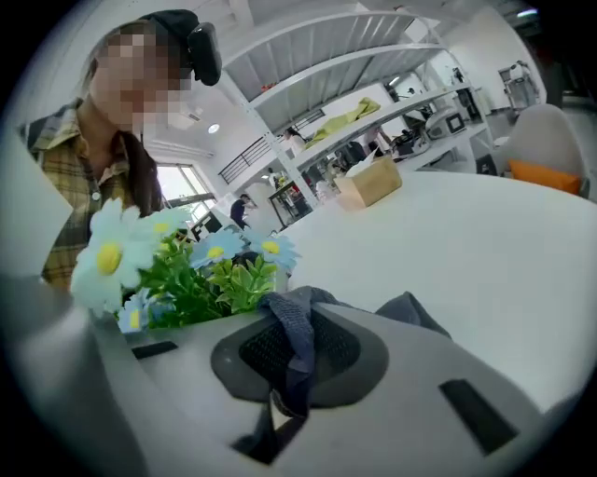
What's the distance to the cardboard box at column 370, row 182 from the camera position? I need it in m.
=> 0.300 metres
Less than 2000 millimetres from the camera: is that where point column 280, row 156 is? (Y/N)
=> Y
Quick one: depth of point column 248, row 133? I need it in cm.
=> 574.3 centimetres
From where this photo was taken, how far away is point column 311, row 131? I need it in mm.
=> 6147 millimetres
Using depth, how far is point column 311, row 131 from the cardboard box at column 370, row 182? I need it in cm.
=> 766.6 centimetres
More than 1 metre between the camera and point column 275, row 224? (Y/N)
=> Y
